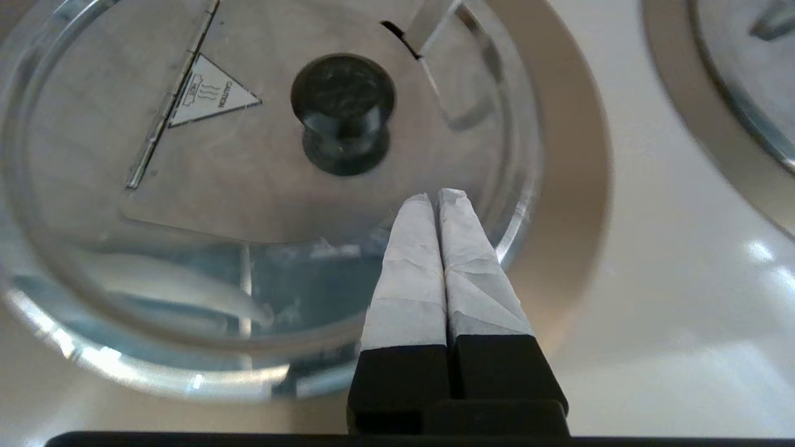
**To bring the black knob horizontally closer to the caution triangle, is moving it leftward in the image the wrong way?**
No

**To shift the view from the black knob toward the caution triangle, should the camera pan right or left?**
Left

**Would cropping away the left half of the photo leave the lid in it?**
No

